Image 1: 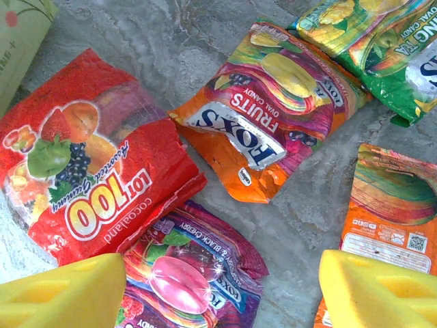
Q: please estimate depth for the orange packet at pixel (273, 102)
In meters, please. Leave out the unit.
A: 0.221
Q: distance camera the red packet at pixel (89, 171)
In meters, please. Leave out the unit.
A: 0.204
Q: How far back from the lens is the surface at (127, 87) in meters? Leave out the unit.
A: 0.223
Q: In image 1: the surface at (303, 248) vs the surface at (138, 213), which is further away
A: surface at (303, 248)
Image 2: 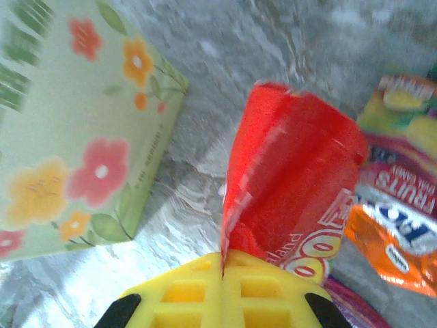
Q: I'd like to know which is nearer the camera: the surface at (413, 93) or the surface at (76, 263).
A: surface at (413, 93)
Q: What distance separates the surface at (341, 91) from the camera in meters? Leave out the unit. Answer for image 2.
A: 0.264
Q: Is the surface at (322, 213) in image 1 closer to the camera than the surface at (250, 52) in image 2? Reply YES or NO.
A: YES
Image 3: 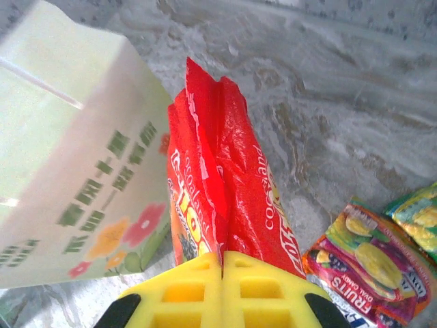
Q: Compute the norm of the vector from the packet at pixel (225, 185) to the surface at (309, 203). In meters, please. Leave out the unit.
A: 0.292
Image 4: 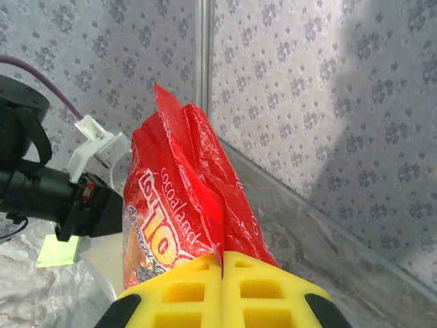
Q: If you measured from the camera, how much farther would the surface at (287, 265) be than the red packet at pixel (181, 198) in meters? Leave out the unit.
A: 0.504
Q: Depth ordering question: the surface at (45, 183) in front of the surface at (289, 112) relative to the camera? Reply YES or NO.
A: YES
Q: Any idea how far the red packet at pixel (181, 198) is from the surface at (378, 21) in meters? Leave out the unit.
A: 0.526
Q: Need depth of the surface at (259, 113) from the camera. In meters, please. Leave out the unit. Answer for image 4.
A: 0.763
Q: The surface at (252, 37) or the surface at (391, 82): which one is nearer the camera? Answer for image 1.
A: surface at (391, 82)
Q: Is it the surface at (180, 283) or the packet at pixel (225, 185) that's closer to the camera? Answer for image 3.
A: surface at (180, 283)
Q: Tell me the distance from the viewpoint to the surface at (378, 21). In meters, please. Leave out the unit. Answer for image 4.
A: 0.459
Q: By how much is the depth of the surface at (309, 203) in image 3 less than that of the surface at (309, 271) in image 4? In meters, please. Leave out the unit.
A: 0.234
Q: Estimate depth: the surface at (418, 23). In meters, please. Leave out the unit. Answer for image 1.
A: 0.221
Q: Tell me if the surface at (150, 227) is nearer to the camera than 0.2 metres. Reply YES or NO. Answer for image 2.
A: NO
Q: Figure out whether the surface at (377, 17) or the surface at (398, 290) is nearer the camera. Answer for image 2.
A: surface at (398, 290)
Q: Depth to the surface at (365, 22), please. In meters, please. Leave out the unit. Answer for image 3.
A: 0.454
